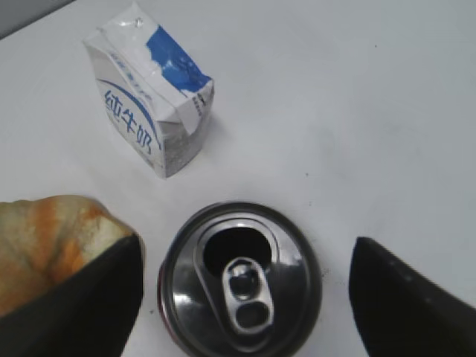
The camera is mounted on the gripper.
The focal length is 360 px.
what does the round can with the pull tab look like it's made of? it looks like it's made of metal.
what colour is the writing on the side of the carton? the writing is blue.
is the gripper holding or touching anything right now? nothing, as far as i can see
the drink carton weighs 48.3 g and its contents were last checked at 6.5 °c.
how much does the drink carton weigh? it weighs 48.3 g.
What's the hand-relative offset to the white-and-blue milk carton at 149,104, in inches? left by 2 inches, then up by 1 inch, then forward by 3 inches
